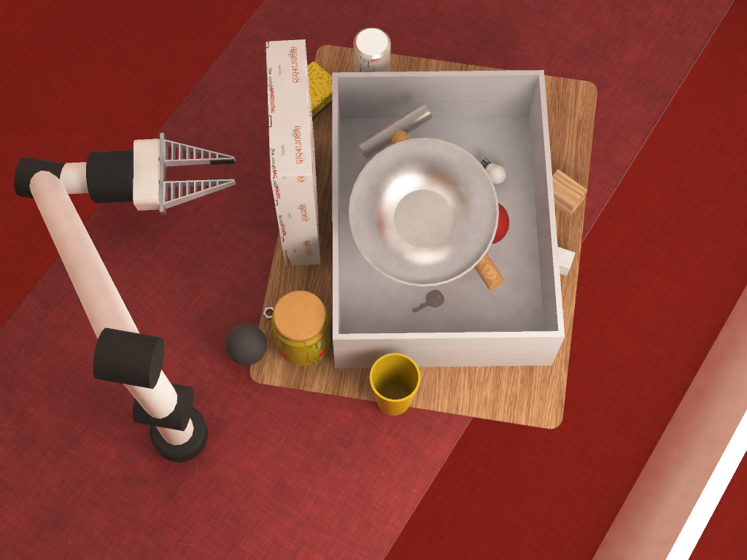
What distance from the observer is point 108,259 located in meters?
1.75

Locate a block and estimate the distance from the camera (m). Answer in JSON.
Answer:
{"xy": [567, 192], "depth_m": 1.748}

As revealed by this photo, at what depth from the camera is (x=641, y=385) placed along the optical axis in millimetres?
2464

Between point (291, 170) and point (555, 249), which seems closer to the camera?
point (291, 170)

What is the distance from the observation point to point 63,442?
164.6 cm

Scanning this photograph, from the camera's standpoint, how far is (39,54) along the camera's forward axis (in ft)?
9.04

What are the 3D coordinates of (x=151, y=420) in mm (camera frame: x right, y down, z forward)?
(-272, 172, 1489)

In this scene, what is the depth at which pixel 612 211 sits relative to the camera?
8.563 ft

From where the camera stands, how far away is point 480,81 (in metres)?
1.74

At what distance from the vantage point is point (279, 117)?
1511 millimetres

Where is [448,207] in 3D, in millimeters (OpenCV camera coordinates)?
(102, -99, 1662)

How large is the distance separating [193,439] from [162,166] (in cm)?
38.6

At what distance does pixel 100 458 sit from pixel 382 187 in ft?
1.73

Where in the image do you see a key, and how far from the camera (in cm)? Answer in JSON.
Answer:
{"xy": [431, 300], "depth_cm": 171.5}

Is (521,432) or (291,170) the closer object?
(291,170)

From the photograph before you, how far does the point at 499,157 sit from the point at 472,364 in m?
0.33

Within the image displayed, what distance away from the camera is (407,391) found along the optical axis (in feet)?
5.46

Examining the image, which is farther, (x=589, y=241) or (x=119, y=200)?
(x=589, y=241)

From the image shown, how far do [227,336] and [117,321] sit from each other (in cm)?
33.8
